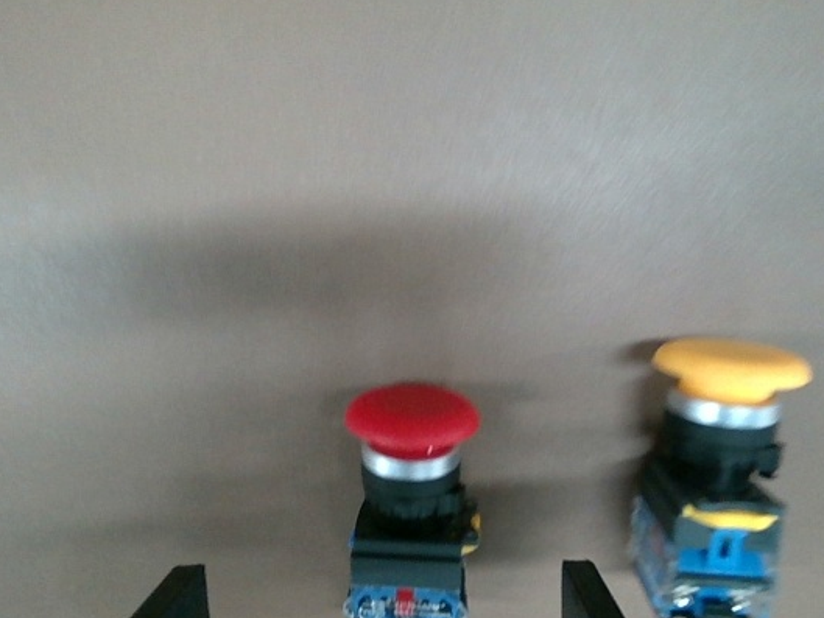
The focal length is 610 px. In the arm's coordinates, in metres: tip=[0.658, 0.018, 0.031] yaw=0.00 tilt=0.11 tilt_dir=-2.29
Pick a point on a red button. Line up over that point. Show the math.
Red button: at (410, 516)
Spot straight below the gripper: (388, 555)
Error right in the picture ≈ 0.006 m
Error up in the picture ≈ 0.012 m
Picture right, in the arm's axes = (cos(yaw), sin(yaw)) = (cos(0.00), sin(0.00)) = (1.000, 0.000)
Picture up, in the arm's axes = (-sin(yaw), cos(yaw)) = (0.000, 1.000)
Move = error right × picture right + error up × picture up = 0.006 × (1.000, 0.000) + 0.012 × (0.000, 1.000) = (0.006, 0.012) m
Target = tip + move = (0.658, 0.018) + (0.006, 0.012) = (0.664, 0.030) m
Length of the move = √(0.006² + 0.012²) = 0.013 m
Lined up before moving (within 0.02 m)? 0.013 < 0.02, so yes
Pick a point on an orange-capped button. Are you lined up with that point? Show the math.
Orange-capped button: at (715, 477)
Spot straight below the gripper: (388, 555)
Error right in the picture ≈ 0.089 m
Error up in the picture ≈ 0.026 m
Picture right, in the arm's axes = (cos(yaw), sin(yaw)) = (cos(0.00), sin(0.00)) = (1.000, 0.000)
Picture up, in the arm's axes = (-sin(yaw), cos(yaw)) = (0.000, 1.000)
Move = error right × picture right + error up × picture up = 0.089 × (1.000, 0.000) + 0.026 × (0.000, 1.000) = (0.089, 0.026) m
Target = tip + move = (0.658, 0.018) + (0.089, 0.026) = (0.747, 0.044) m
Length of the move = √(0.089² + 0.026²) = 0.093 m
Lined up (within 0.02 m)? 0.093 ≥ 0.02, so no
